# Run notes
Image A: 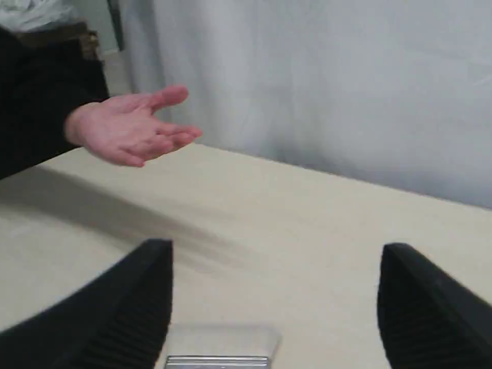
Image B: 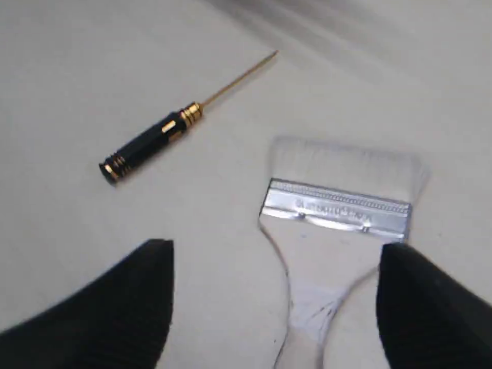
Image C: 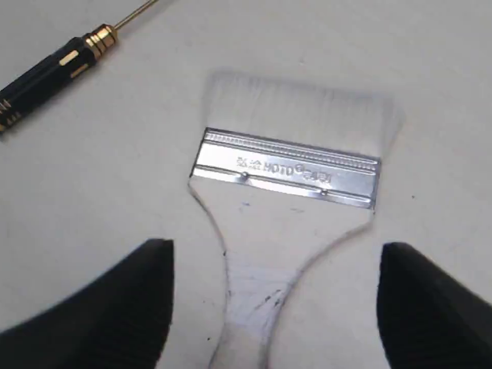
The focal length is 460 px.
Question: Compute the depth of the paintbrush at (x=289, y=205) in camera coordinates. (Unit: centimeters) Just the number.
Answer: 23.0

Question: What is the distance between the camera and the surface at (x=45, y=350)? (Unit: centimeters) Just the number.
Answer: 6.7

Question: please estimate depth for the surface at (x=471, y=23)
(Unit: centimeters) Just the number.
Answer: 26.1

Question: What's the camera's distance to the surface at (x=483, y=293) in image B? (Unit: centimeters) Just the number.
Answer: 25.8

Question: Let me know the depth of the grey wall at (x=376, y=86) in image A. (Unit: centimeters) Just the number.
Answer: 64.9

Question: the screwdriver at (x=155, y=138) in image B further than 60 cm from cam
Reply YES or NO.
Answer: NO

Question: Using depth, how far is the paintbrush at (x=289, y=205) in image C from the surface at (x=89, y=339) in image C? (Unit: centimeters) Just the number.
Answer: 16.6

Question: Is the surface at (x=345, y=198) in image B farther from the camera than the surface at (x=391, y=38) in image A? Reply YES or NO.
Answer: NO

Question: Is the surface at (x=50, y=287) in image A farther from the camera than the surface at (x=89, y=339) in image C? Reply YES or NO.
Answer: YES

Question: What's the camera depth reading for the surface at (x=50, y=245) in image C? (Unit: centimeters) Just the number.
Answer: 23.6

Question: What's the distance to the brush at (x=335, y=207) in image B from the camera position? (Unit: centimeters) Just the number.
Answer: 30.0

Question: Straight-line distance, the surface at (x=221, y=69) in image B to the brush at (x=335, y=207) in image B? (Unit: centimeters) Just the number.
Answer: 16.0

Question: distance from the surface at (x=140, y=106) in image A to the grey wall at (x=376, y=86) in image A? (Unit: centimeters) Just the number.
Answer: 33.0

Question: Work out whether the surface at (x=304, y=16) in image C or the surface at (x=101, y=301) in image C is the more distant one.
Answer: surface at (x=304, y=16) in image C

